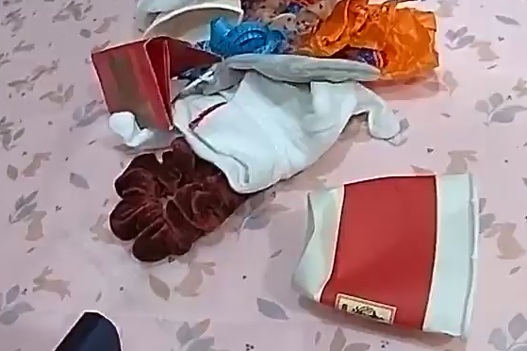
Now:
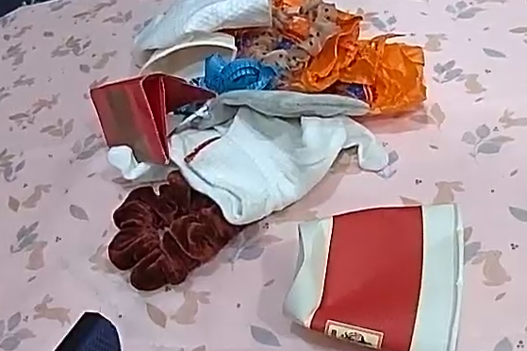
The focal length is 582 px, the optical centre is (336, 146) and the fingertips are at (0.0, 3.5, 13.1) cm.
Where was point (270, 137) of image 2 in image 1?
[278, 102]
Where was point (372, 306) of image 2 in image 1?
[384, 279]
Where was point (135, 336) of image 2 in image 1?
[137, 309]
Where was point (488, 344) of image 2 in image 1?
[502, 320]
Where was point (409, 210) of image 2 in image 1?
[422, 180]
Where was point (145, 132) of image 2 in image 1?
[148, 98]
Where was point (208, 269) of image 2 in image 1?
[213, 239]
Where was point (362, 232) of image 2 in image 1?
[373, 202]
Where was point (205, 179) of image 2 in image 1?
[211, 146]
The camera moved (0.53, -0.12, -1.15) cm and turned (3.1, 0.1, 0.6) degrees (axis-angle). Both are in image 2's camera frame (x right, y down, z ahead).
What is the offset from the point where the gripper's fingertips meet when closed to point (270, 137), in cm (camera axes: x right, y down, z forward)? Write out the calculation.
Match in image 1: (278, 102)
Lens distortion: small
With the camera's turn undone = (278, 102) rotated by (-3.1, -0.1, -0.6) degrees = (277, 134)
Disparity in x = 277 - 270 = 7 px, too small to triangulate
Depth ~ 34.7 cm
Right of the camera = (x - centre x) * depth / focal length = (270 - 336) * 34.7 / 582 = -3.9 cm
Down from the camera = (y - centre y) * depth / focal length = (137 - 146) * 34.7 / 582 = -0.5 cm
From the fingertips = (right, down, depth) - fingertips = (-3.9, -0.5, 34.7) - (0.0, 3.5, 13.1) = (-3.9, -4.0, 21.6) cm
Between the fingers? no
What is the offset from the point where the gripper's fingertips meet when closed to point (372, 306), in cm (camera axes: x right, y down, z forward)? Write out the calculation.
Match in image 1: (384, 279)
Lens distortion: small
With the camera's turn undone = (384, 279) rotated by (-3.1, -0.1, -0.6) degrees = (385, 312)
Disparity in x = 385 - 372 = 13 px
Pixels from centre = 385 - 336 = 49 px
Depth = (focal length * move right - pixels from centre * move ahead) / disparity = (582 * 0.53 - 49 * (-1.15)) / 13 = (308.46 - (-56.35)) / 13 = 364.81 / 13 = 28.1 cm
Right of the camera ~ 1.8 cm
Down from the camera ~ 7.9 cm
From the fingertips = (right, down, depth) - fingertips = (1.8, 7.9, 28.1) - (0.0, 3.5, 13.1) = (1.8, 4.4, 15.0) cm
Between the fingers? no
